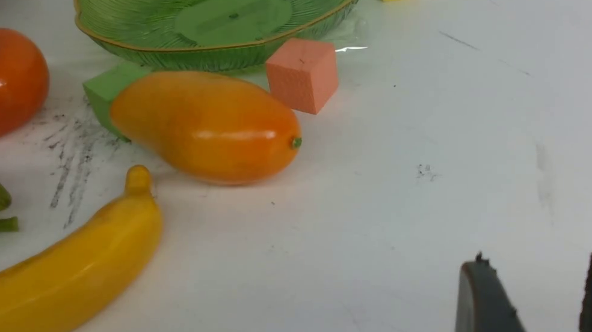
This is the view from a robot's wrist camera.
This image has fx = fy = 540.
Question: Estimate depth: the mango at pixel x=205, y=128.
Answer: 290 millimetres

Question: What's the z-distance of point x=468, y=176 from the camera?
Answer: 310 millimetres

Question: I want to know how far point x=541, y=227 is from the camera.
Answer: 275 millimetres

Question: I'm trying to figure out how much farther back point x=551, y=33 is than point x=178, y=319. Any idea?
Answer: 142 millimetres

Question: Estimate the depth separation of point x=148, y=60 relative to point x=540, y=177.
Answer: 105 millimetres

Question: What's the camera's distance to point x=189, y=141?
Answer: 292 millimetres

